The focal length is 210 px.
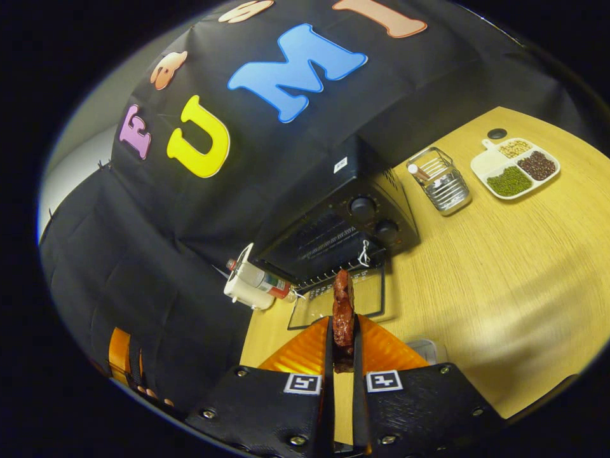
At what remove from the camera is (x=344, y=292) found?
0.379ft

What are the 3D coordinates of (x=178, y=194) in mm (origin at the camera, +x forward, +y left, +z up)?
(824, 608, 184)

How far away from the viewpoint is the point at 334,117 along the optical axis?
1.585ft

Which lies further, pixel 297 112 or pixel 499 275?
pixel 297 112

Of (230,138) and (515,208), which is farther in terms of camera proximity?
(230,138)

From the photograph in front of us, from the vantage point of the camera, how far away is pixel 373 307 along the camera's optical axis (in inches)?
11.24

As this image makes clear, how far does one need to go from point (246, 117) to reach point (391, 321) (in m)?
0.698

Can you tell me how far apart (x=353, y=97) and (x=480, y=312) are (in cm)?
58.1

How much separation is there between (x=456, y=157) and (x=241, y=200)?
735 mm

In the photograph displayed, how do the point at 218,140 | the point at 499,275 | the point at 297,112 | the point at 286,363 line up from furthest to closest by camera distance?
the point at 218,140, the point at 297,112, the point at 499,275, the point at 286,363

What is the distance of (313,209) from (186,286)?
3.649 feet

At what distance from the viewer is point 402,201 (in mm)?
314

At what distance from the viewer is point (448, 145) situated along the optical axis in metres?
0.384

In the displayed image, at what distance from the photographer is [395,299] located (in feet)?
0.900

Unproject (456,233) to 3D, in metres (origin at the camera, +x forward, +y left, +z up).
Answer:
(0.248, -0.227, -0.007)

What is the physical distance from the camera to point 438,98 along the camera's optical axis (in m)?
0.341

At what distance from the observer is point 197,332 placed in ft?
3.334

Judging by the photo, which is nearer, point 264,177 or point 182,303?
point 264,177

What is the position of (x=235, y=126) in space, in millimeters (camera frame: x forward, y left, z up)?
(569, 243, 376)

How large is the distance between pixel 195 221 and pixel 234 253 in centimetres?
27.1

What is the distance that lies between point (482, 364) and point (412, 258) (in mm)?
224

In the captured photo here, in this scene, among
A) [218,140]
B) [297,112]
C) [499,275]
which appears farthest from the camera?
[218,140]

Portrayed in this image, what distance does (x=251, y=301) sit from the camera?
622 mm
